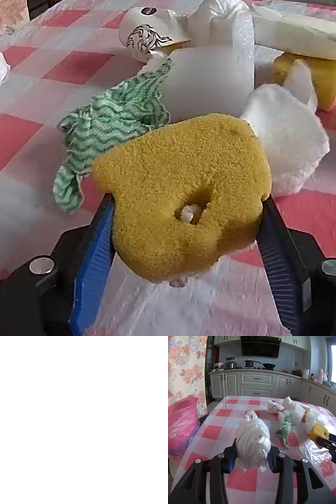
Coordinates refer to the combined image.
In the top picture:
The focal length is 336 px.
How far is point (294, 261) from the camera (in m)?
0.077
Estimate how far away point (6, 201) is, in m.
0.196
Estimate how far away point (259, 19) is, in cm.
23.6
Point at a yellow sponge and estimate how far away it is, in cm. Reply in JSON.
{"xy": [179, 175], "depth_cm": 12.0}
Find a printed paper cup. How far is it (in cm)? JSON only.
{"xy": [144, 37], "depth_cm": 26.3}
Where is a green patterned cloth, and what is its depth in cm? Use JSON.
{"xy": [114, 121], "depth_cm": 20.1}
